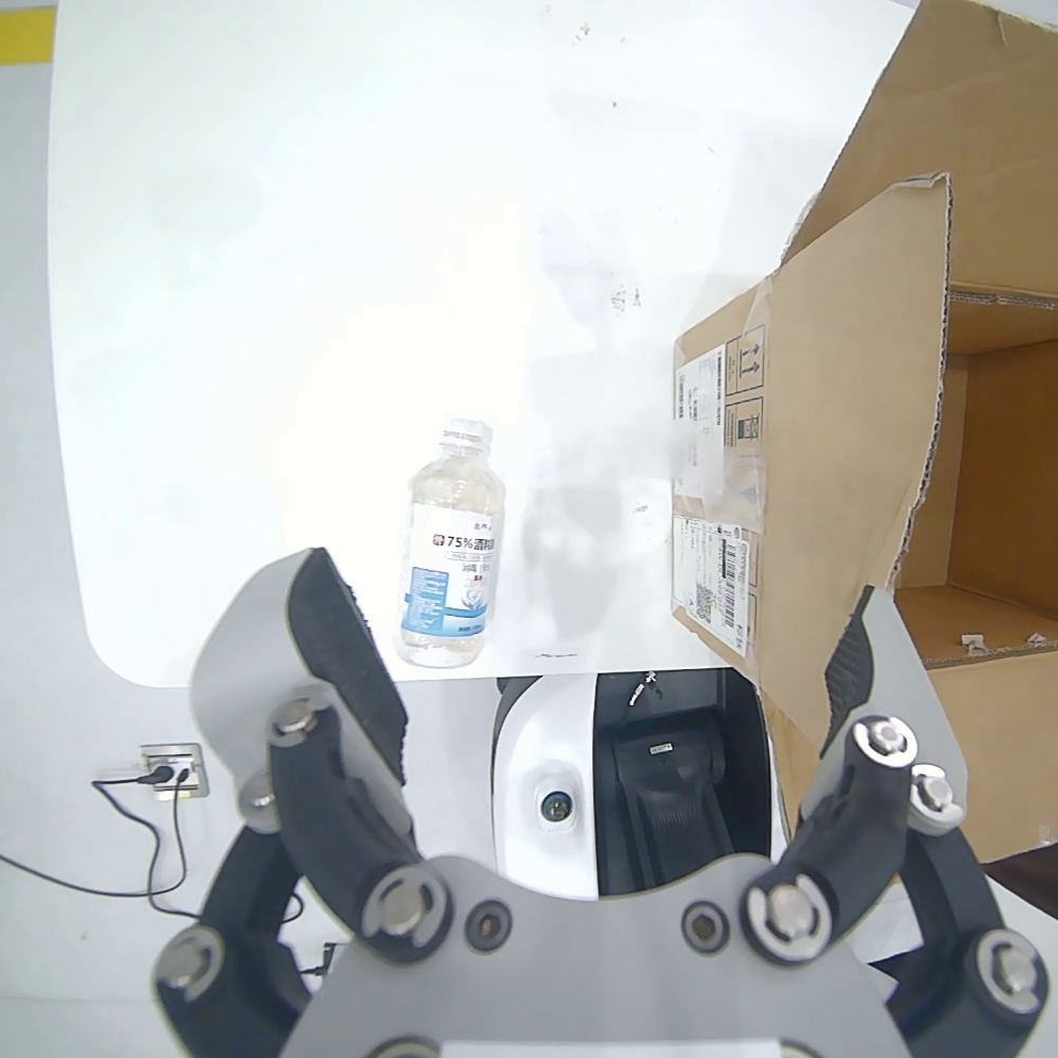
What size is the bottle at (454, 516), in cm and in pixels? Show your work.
Physical size ≈ 18.0 cm
Edges: (439, 667), (464, 418)
Size in pixels = sqrt((464 - 439)^2 + (667 - 418)^2) = 250 px
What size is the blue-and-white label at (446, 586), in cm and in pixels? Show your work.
Physical size ≈ 9.0 cm
Edges: (440, 636), (456, 509)
Size in pixels = sqrt((456 - 440)^2 + (636 - 509)^2) = 128 px
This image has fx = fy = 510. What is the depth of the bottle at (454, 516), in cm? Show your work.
Distance from the camera = focal length * physical size / size in pixels = 510 * 18.0 / 250 = 36.7 cm
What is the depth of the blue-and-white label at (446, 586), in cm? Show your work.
Distance from the camera = focal length * physical size / size in pixels = 510 * 9.0 / 128 = 35.9 cm
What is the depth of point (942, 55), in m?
0.178
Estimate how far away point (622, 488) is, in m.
0.433
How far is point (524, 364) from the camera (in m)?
0.396
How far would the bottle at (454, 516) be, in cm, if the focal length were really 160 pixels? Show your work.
Distance from the camera = focal length * physical size / size in pixels = 160 * 18.0 / 250 = 11.5 cm
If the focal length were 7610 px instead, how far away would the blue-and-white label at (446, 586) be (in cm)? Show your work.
Distance from the camera = focal length * physical size / size in pixels = 7610 * 9.0 / 128 = 535.1 cm
